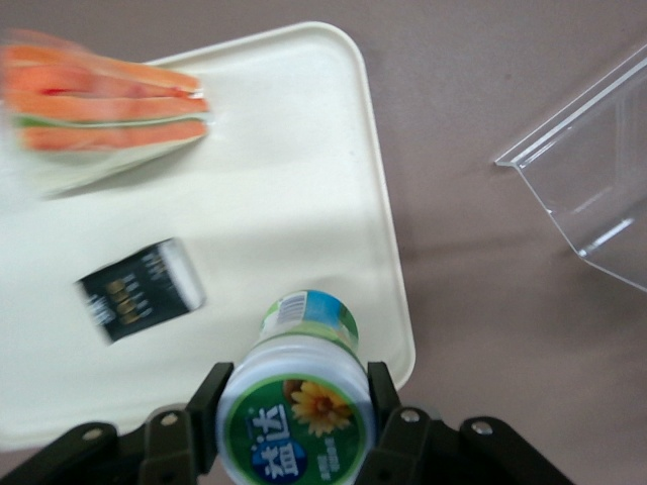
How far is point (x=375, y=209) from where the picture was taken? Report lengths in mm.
277
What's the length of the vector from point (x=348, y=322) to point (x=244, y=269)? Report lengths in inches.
5.1
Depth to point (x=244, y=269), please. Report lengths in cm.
29.3
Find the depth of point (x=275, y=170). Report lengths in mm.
277
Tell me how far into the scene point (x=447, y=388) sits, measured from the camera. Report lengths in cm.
30.2
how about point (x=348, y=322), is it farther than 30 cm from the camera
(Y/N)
N
